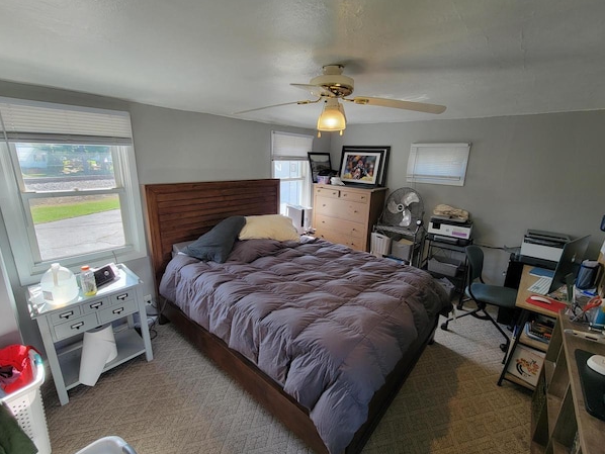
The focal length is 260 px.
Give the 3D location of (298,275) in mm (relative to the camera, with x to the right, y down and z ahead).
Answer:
(-30, 418, 2252)

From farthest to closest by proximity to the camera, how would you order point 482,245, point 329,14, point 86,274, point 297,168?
1. point 297,168
2. point 482,245
3. point 86,274
4. point 329,14

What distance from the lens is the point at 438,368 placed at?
7.19 ft

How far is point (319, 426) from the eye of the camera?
1266mm

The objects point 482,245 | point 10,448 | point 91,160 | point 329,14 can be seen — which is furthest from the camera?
point 482,245

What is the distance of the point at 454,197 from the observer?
11.2 feet

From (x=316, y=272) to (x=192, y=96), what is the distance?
1805mm

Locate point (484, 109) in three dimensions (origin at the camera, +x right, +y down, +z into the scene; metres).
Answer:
(1.82, -1.18, 2.63)

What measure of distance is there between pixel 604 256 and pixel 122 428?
3.56m

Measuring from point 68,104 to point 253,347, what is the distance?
2.27m

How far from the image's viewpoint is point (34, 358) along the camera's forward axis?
158 cm

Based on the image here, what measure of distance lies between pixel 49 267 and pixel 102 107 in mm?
1361

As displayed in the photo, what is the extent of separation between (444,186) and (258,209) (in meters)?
2.50

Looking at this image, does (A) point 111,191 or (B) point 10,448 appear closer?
(B) point 10,448

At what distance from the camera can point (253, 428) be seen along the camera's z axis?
5.49 feet

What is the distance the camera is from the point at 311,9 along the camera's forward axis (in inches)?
35.6

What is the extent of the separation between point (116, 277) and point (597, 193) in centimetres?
451

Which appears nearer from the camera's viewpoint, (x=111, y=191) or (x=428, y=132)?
(x=111, y=191)

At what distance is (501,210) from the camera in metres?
3.11

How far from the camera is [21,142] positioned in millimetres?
1863

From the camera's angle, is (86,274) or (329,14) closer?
(329,14)

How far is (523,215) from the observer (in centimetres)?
299

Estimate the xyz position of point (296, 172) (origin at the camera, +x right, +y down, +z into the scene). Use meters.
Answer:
(-0.09, -0.89, 4.32)
